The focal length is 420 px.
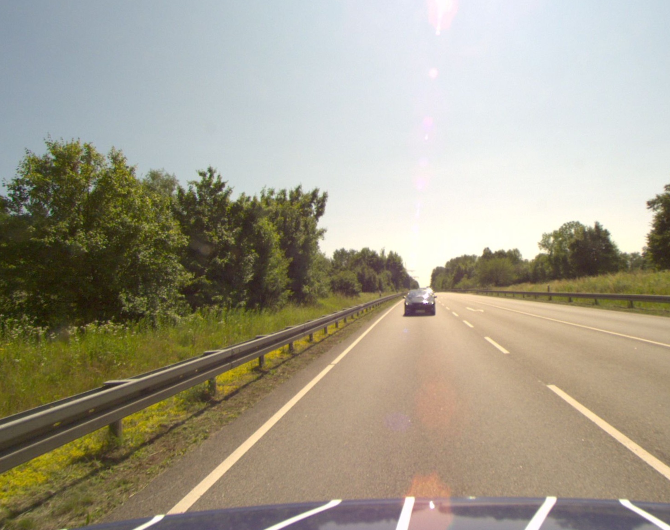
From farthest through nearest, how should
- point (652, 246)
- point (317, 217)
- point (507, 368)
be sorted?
point (652, 246), point (317, 217), point (507, 368)

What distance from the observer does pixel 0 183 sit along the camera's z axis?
37.0 feet

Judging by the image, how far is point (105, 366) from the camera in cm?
822

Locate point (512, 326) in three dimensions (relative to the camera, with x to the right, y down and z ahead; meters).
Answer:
(6.63, 2.26, 14.47)

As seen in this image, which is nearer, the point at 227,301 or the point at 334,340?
the point at 334,340

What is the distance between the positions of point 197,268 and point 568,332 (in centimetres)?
1238

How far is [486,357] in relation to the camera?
28.7ft

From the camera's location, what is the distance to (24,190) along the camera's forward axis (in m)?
11.3

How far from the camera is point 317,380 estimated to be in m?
7.87

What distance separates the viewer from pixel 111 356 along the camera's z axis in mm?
8621

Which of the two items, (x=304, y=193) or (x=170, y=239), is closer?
(x=170, y=239)

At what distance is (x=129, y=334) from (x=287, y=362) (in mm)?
3453

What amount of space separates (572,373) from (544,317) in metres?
11.5

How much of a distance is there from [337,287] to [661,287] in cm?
2634

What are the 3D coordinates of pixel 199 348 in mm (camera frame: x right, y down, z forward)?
(-2965, 1948, 10239)

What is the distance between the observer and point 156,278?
13.5 meters

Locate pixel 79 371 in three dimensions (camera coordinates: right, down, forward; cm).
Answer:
(-399, 174, 754)

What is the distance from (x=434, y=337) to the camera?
12649 mm

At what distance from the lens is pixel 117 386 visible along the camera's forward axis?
816 centimetres

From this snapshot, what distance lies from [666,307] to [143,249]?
21.5 meters

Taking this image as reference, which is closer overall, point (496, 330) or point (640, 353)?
point (640, 353)

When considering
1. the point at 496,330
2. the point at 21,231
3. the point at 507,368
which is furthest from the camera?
the point at 496,330

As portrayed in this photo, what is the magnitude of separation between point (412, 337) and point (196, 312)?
7.19 metres
